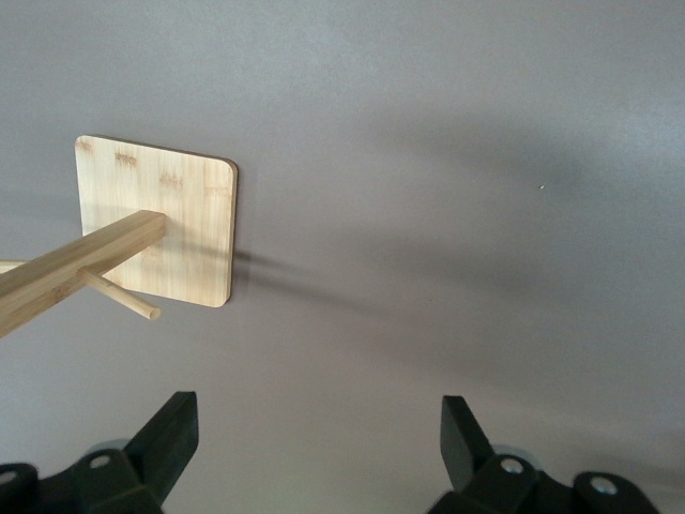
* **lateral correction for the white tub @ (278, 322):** can't see any white tub
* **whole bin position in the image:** not found
